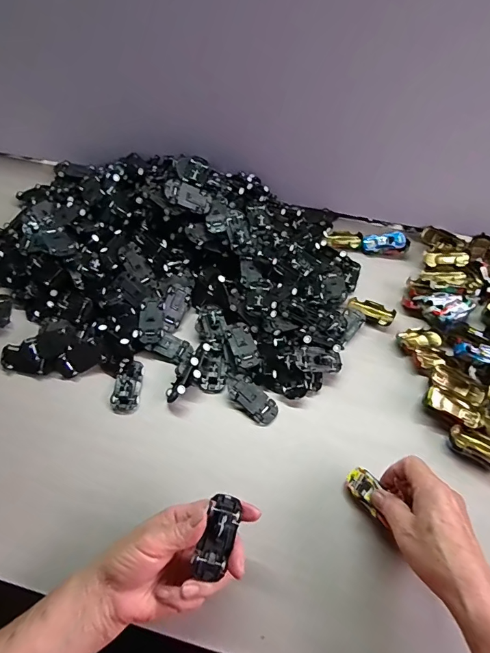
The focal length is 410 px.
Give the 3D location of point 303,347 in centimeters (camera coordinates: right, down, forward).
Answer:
(6.9, 2.5, 48.2)

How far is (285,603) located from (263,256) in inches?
15.74

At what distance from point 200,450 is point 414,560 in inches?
8.92

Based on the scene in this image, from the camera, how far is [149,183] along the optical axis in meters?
0.555

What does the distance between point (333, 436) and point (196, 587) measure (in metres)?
0.207

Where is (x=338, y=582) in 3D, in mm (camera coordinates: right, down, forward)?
(88, 240, 381)

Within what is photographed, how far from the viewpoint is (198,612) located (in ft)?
1.157

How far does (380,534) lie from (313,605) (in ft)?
0.300

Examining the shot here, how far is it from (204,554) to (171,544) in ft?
0.094

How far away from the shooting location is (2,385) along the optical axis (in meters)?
0.490

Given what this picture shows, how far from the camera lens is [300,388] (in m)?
0.470

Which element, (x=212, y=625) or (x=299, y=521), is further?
(x=299, y=521)

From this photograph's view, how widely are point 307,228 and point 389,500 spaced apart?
1.364 feet

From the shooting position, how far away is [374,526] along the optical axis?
40.5 centimetres

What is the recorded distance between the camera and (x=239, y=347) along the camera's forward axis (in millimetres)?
491

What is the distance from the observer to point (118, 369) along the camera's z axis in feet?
1.605

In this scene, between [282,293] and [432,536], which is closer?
[432,536]

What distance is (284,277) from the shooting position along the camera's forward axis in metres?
0.561

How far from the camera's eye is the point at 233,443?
45.2cm

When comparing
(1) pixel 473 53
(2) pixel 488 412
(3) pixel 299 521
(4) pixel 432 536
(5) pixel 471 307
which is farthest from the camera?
(1) pixel 473 53

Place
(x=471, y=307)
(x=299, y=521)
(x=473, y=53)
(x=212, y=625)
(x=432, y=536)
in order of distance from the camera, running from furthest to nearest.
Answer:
(x=473, y=53)
(x=471, y=307)
(x=299, y=521)
(x=212, y=625)
(x=432, y=536)

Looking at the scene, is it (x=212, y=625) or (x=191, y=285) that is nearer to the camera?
(x=212, y=625)

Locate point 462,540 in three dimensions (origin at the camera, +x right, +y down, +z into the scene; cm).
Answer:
(16.7, 16.4, 31.2)
